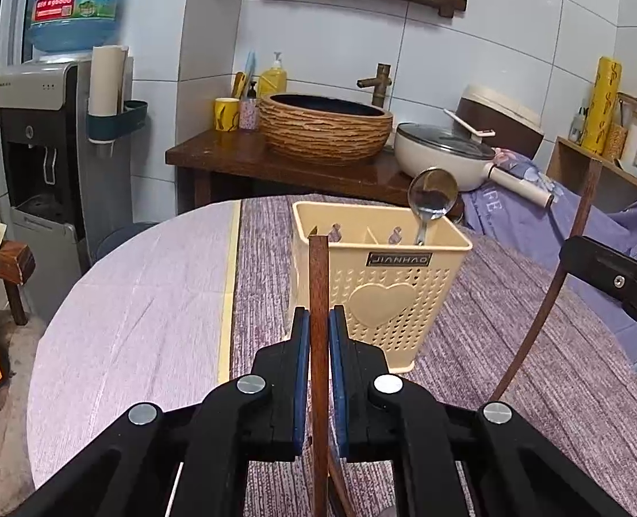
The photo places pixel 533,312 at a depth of 45.9 cm.
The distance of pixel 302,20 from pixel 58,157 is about 90.3 cm.
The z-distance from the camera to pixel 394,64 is 106.7 cm.
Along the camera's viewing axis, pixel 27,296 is 92.1 cm out.
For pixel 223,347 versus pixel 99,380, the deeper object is pixel 223,347.
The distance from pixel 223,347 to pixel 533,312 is 43.5 cm.
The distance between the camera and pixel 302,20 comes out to 102.2 cm.
